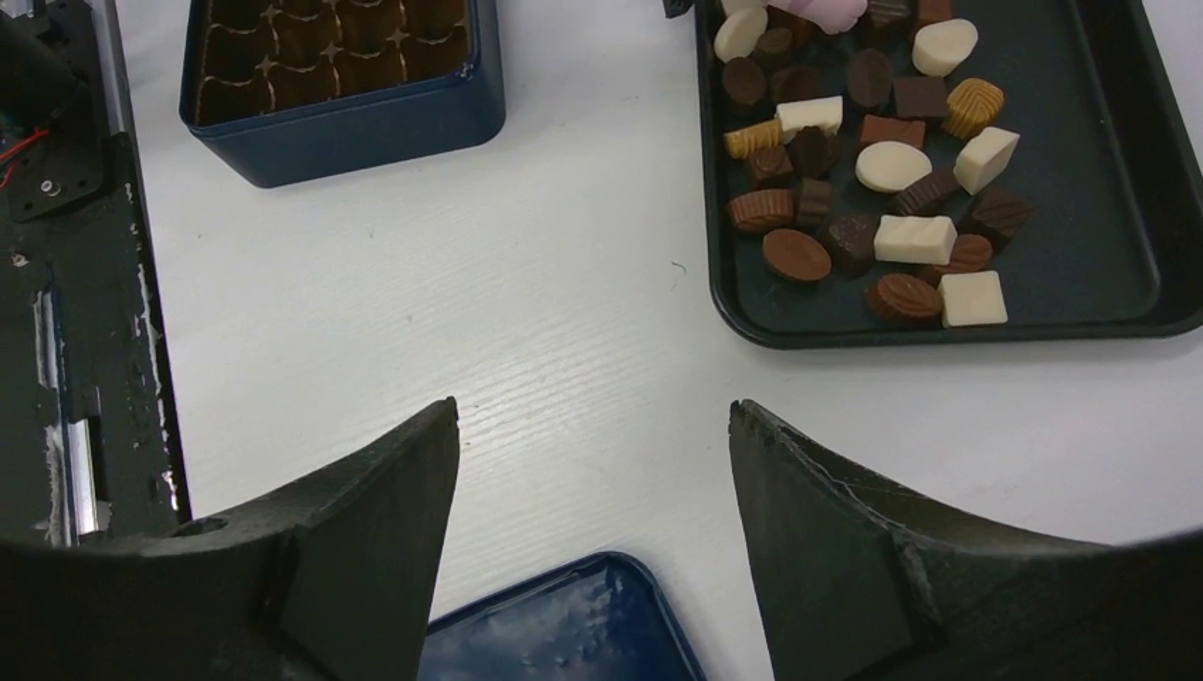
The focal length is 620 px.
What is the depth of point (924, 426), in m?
0.303
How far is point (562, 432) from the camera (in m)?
0.327
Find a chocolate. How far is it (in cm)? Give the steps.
Position in the image: (795, 256)
Endpoints: (761, 245), (830, 267)
Apparent span = sqrt((830 - 761)^2 + (267 - 245)^2) = 72 px
True span ≈ 3.7 cm
Distance from the camera = focal length * true span / apparent span = 620 * 3.7 / 72 = 31.9 cm
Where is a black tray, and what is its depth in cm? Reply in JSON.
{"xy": [1100, 273], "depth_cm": 31.3}
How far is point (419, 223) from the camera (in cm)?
38.0
